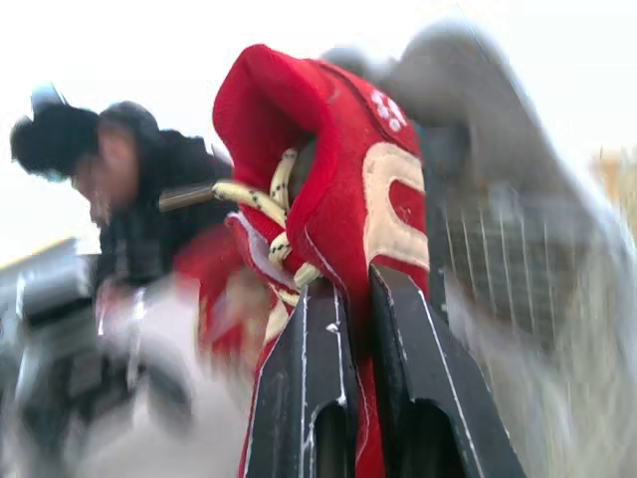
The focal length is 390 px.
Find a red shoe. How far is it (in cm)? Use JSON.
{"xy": [354, 216], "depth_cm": 8.6}
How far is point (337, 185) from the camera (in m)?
0.085
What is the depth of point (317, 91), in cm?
9.3
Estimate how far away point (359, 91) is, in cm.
10.9
